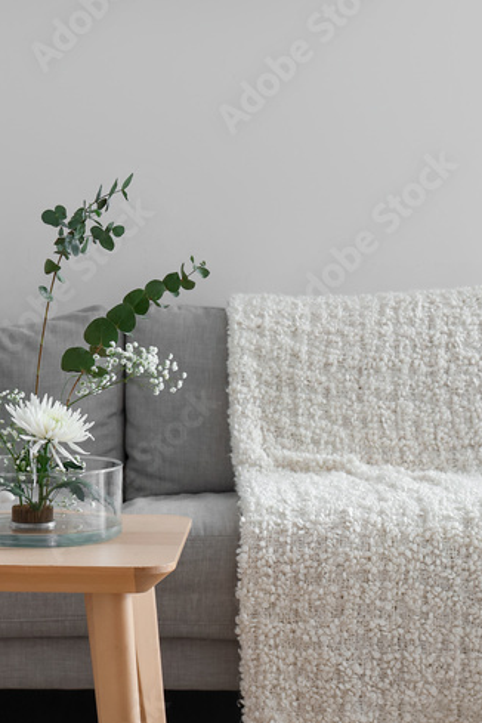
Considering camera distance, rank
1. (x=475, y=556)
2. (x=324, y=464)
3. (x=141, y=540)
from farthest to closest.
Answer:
(x=324, y=464), (x=475, y=556), (x=141, y=540)

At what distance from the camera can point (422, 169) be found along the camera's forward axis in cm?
287

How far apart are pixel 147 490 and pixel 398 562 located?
0.67 m

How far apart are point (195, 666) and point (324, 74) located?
1.45 meters

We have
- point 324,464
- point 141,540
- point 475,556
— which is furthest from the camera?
point 324,464

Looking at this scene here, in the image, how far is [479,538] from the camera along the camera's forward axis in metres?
2.07

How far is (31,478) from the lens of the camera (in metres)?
1.71

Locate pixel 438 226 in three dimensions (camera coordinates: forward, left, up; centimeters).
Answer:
(288, -47, 32)

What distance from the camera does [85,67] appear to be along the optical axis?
9.31 ft

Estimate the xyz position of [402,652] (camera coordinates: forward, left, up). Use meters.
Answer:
(2.06, -0.27, -0.49)

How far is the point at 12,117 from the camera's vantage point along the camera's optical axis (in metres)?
2.84

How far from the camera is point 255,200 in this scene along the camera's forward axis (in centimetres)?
287

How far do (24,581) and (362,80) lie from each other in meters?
1.72

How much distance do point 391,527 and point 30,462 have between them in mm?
681

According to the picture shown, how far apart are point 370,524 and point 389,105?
3.92ft

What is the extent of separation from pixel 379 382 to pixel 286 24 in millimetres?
913

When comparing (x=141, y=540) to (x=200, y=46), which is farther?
(x=200, y=46)

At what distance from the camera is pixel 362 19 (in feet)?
9.32

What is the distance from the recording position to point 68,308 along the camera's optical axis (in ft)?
9.42

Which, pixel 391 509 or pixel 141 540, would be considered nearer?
pixel 141 540

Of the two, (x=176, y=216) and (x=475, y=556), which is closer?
(x=475, y=556)

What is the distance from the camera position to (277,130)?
9.39 ft

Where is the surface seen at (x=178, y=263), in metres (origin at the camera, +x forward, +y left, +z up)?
(2.88, 0.15, 0.24)
